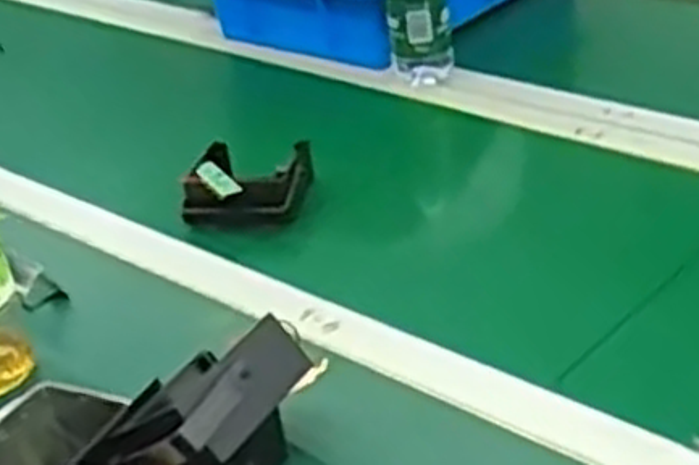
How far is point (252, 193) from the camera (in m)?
0.94
